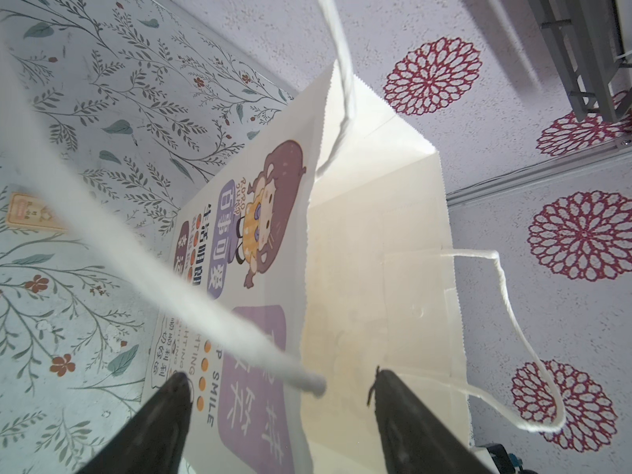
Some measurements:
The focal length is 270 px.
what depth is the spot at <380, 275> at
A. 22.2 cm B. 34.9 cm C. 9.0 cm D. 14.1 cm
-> A
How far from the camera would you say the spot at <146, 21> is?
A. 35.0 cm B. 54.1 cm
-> A
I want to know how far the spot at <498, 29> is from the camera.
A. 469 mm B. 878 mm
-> A
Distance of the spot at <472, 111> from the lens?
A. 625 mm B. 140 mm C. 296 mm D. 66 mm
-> A
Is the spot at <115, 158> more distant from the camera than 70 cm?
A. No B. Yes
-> A
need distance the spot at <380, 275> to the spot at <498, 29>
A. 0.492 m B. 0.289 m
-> A
